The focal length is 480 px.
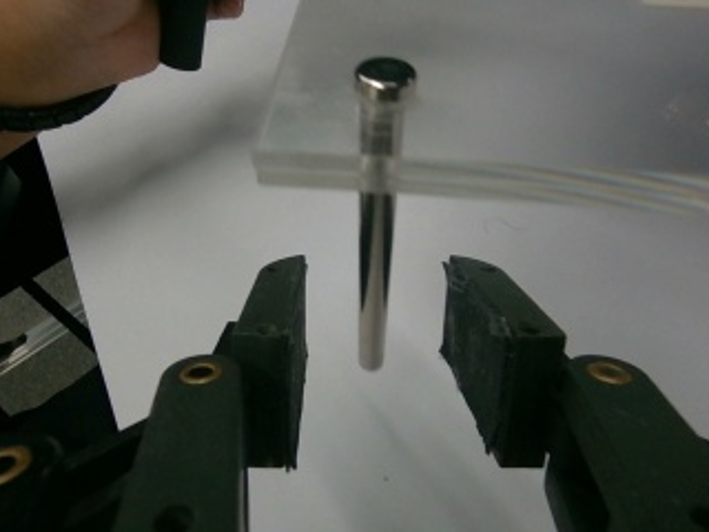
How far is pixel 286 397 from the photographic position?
73 millimetres

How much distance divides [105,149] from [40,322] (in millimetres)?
1143

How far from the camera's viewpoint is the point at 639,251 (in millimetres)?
163

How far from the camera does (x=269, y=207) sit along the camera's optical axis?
0.786 ft

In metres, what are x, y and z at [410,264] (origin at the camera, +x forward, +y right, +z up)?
(0.187, 0.022, 0.000)

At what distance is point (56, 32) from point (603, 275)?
0.27m

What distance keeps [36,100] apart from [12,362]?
47.57 inches

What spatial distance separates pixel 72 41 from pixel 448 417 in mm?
253

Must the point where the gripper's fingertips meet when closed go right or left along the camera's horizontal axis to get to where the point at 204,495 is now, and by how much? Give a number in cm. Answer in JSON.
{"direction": "left", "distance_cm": 1.9}

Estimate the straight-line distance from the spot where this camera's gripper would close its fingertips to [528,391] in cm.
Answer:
4.6

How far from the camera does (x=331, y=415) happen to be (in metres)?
0.15

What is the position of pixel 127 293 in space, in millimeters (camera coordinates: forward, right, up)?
(227, -109, -13)

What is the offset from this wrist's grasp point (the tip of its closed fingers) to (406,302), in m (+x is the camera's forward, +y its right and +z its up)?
(0.063, 0.014, -0.007)

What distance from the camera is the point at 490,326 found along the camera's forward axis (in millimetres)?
79

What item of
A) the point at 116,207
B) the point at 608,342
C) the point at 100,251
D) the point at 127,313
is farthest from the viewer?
the point at 116,207

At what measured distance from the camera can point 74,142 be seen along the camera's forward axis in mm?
375

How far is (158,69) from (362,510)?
0.43m

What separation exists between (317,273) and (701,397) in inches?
5.15

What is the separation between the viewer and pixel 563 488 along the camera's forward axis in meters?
0.07

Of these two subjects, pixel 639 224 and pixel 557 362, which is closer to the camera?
pixel 557 362

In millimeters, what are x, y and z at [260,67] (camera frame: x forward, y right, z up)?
(362, -72, 151)

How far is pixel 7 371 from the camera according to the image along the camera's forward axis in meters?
1.17

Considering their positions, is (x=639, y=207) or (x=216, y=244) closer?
(x=639, y=207)

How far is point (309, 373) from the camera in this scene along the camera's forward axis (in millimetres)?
167

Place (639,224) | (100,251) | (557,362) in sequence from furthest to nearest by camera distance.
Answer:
(100,251)
(639,224)
(557,362)

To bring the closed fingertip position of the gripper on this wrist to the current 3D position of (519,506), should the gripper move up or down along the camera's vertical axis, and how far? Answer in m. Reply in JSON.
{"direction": "down", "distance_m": 0.055}

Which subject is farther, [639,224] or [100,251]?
[100,251]
